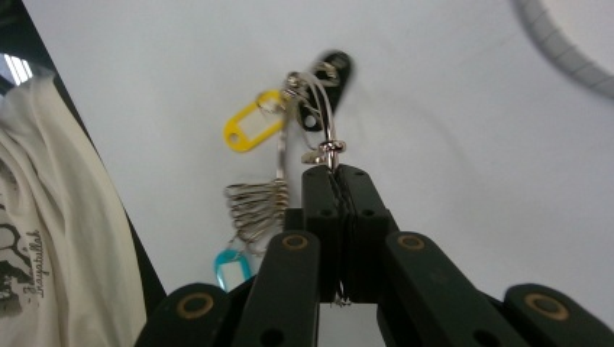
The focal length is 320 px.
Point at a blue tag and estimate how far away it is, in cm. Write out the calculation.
Pixel: (233, 272)
Edges: (218, 276), (245, 258)
Size in pixels = sqrt((245 - 218)^2 + (276 - 258)^2) = 32 px
Physical size ≈ 1.9 cm
Depth = focal length * physical size / size in pixels = 320 * 1.9 / 32 = 19.0 cm
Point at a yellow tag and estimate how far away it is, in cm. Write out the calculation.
Pixel: (257, 122)
Edges: (228, 145), (280, 103)
Size in pixels = sqrt((280 - 228)^2 + (145 - 103)^2) = 67 px
Physical size ≈ 4.2 cm
Depth = focal length * physical size / size in pixels = 320 * 4.2 / 67 = 20.1 cm
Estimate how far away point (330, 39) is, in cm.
18.0
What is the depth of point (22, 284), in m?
0.312
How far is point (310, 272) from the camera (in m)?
0.062
